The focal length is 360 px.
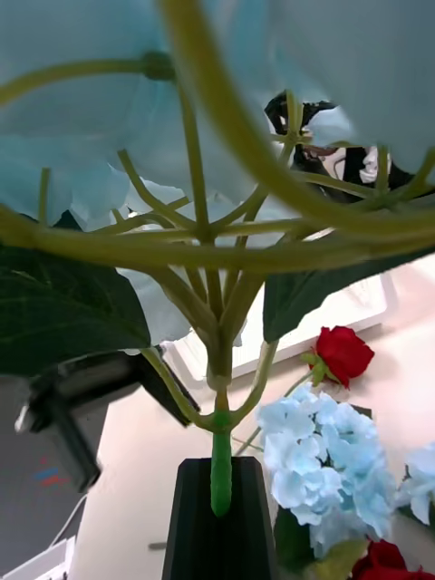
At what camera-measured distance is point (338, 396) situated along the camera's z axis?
1.620ft

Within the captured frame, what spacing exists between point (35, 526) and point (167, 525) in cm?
142.1

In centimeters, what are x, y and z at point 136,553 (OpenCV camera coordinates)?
(-9.2, 31.6, 42.5)

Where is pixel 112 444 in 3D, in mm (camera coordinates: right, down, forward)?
(-169, 259, 598)

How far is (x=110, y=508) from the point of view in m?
0.49

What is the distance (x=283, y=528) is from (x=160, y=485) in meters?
0.23

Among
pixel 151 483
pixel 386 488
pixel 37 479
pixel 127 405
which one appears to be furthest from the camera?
pixel 37 479

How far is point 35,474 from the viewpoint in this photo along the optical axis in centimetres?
173.7

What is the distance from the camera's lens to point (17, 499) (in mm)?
1645

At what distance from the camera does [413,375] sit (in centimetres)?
47.0

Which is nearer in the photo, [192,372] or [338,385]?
[338,385]

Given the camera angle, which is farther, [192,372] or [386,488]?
[192,372]

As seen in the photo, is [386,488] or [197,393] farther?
[197,393]

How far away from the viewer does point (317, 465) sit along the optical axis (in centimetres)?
34.2

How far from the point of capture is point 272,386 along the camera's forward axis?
56.0 cm

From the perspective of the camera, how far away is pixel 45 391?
0.24 metres

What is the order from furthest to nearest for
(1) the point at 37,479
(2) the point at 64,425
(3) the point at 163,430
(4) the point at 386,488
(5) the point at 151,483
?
(1) the point at 37,479 > (3) the point at 163,430 > (5) the point at 151,483 > (4) the point at 386,488 > (2) the point at 64,425

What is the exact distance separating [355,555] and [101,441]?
1.463ft

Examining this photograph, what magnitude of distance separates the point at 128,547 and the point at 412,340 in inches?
18.70

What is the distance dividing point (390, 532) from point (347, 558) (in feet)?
0.23

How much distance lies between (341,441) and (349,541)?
3.30 inches

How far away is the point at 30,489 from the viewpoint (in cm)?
166.5

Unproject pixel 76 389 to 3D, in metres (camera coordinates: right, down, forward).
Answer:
(-0.097, 0.070, 0.252)
